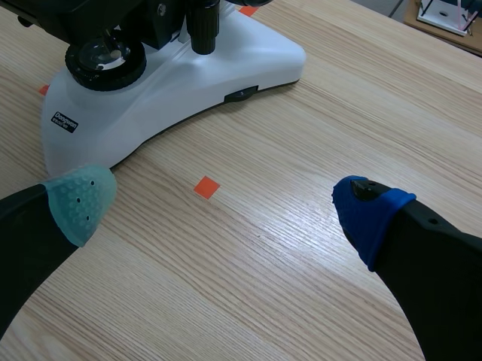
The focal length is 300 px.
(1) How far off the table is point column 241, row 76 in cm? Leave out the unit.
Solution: 4.2
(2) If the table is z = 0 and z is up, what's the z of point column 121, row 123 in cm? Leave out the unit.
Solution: 5.7
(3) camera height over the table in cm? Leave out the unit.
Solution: 27.3
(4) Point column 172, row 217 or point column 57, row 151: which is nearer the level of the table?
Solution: point column 172, row 217
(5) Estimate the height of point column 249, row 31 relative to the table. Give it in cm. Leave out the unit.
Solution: 5.4
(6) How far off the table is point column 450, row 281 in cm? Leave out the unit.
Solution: 20.7
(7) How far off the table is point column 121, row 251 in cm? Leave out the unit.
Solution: 0.0
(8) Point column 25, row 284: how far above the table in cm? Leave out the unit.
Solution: 18.2
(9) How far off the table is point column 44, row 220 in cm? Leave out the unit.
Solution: 18.6
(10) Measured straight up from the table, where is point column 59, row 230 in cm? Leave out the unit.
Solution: 17.9
